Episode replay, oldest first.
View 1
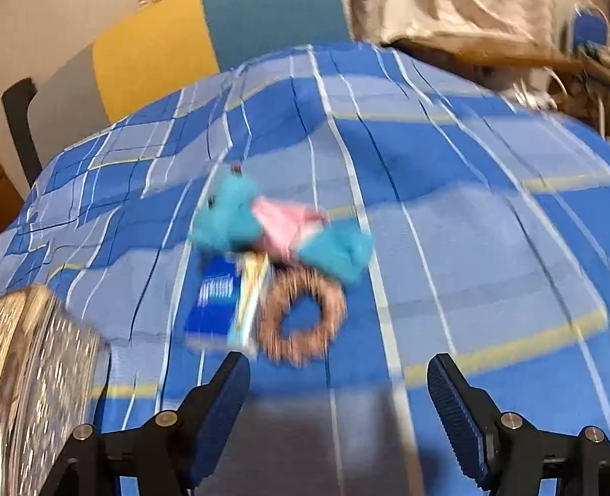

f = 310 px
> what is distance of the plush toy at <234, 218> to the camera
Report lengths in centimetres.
Estimated at 23.2 centimetres.
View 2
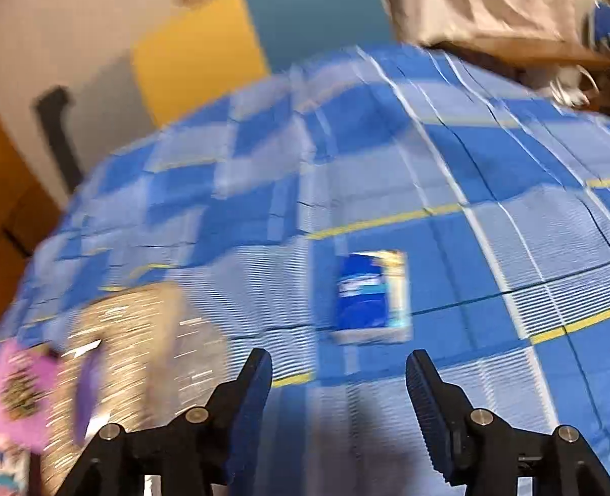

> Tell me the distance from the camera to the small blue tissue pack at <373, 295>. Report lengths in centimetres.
Somewhere near 22.7 centimetres.
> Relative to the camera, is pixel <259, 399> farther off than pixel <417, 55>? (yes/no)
no
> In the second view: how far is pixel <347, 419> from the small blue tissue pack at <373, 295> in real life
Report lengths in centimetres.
Best guess: 9.4 centimetres.
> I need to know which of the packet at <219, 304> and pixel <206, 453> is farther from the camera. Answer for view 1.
The more distant is the packet at <219, 304>.
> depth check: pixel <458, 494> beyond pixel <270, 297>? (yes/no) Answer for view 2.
no
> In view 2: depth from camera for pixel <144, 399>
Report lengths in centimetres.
That's 13.7 centimetres.
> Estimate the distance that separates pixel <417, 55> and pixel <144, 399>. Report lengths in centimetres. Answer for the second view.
Straight line: 72.9 centimetres.
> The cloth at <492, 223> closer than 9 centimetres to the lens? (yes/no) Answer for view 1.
no
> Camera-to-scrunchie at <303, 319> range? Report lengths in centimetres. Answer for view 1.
The camera is 21.7 centimetres from the scrunchie at <303, 319>.
